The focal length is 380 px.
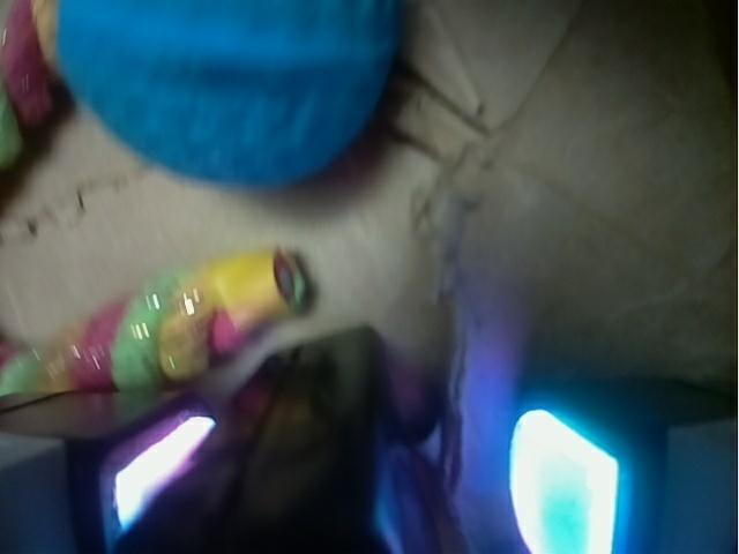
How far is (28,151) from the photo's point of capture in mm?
70
